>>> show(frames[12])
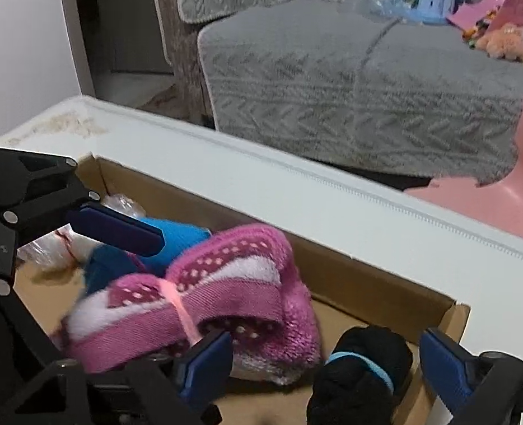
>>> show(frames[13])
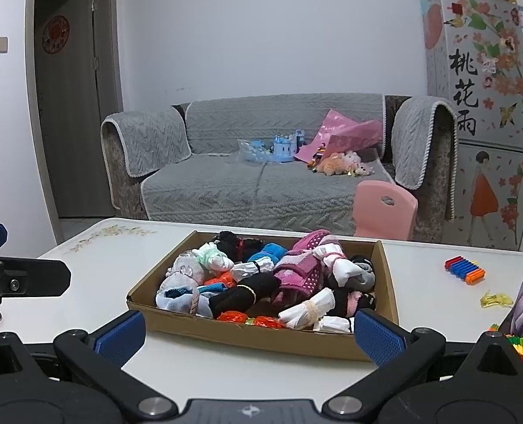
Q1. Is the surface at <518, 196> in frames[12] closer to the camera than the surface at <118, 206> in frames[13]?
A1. Yes.

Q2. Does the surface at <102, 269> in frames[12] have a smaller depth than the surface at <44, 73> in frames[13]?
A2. Yes.

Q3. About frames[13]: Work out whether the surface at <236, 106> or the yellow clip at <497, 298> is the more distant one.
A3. The surface at <236, 106>.

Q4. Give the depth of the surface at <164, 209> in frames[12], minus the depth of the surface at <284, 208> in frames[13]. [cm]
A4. -97.6 centimetres.

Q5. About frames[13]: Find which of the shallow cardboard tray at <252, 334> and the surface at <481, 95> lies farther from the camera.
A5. The surface at <481, 95>.

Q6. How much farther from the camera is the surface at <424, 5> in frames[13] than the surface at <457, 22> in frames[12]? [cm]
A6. 27.2 centimetres.

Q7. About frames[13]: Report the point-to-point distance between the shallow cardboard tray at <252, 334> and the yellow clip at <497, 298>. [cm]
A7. 36.7 centimetres.

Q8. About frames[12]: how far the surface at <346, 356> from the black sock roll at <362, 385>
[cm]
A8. 1.5 centimetres.

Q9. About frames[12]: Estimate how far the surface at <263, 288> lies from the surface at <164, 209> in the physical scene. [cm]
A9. 15.1 centimetres.

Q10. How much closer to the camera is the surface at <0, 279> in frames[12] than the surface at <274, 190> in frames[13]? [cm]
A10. 117.7 centimetres.

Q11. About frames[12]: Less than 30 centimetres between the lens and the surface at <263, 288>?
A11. Yes.

